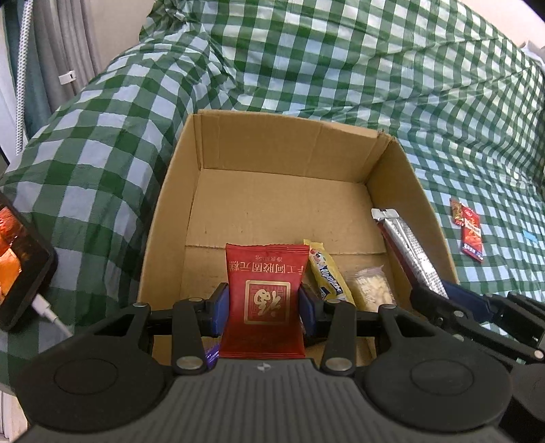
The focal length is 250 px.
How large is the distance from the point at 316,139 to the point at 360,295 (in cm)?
20.5

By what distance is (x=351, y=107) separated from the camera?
1.640ft

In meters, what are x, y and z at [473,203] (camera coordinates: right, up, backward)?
(0.491, 0.058, -0.445)

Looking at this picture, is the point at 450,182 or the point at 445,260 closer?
the point at 445,260

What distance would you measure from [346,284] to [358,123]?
1.326ft

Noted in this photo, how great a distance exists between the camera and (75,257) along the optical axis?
153mm

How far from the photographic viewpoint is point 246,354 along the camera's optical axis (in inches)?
5.43

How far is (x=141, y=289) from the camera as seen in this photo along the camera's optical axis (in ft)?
0.519

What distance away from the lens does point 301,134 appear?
31.6 centimetres

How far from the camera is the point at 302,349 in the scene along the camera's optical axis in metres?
0.140

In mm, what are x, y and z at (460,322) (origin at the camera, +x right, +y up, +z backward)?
(105, -51, -99)

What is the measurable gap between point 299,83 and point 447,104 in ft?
1.317

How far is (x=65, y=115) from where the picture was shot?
0.680ft

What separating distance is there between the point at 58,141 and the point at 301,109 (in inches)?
18.05

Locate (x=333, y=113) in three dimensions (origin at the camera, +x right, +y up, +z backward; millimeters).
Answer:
(151, 253, -506)

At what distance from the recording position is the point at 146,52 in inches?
12.51

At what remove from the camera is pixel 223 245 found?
11.72 inches

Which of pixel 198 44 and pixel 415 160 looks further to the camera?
pixel 415 160

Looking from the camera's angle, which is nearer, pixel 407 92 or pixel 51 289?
pixel 51 289

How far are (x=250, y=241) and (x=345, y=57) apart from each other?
46.5cm

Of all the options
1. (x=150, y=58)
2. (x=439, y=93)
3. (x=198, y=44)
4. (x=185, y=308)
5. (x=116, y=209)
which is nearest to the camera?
(x=185, y=308)

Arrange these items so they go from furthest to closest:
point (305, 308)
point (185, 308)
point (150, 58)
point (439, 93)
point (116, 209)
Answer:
point (439, 93)
point (150, 58)
point (116, 209)
point (305, 308)
point (185, 308)

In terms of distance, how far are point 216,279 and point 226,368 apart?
0.734 feet
